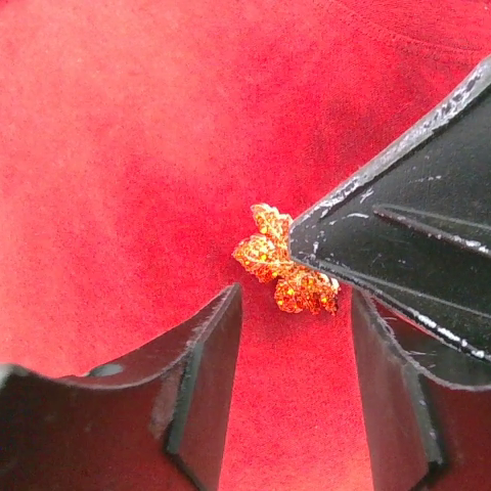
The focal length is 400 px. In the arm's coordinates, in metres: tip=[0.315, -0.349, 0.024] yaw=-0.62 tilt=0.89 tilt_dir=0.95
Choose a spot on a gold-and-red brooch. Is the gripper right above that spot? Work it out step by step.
Gold-and-red brooch: at (304, 288)
Spot straight below the gripper: (295, 295)
Gap right in the picture ≈ 0.003 m
Gap up in the picture ≈ 0.002 m
Picture right, in the arm's axes = (cos(yaw), sin(yaw)) = (cos(-0.62), sin(-0.62)) = (0.814, -0.581)
Picture up, in the arm's axes = (-sin(yaw), cos(yaw)) = (0.581, 0.814)
Move = gap right · picture right + gap up · picture up = 0.003 · (0.814, -0.581) + 0.002 · (0.581, 0.814) = (0.004, 0.000) m
New position = tip + move = (0.315, -0.349) + (0.004, 0.000) = (0.319, -0.349) m
Distance to move = √(0.004² + 0.000²) = 0.004 m
Lined up (within 0.02 m)? 0.004 < 0.02, so yes
